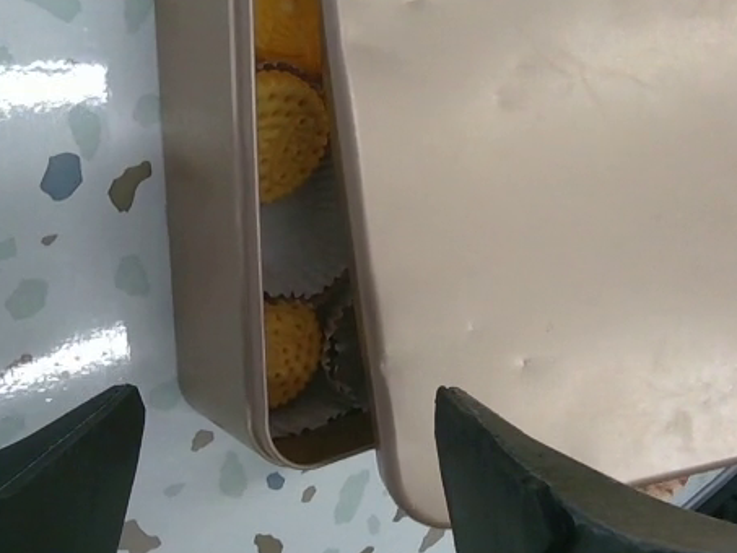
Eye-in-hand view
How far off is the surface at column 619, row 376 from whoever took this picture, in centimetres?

19.5 centimetres

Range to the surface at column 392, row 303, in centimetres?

17.4 centimetres

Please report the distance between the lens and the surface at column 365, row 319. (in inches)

6.9 inches

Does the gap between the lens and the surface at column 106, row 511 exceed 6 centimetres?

yes

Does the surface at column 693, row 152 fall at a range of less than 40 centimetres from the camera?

yes

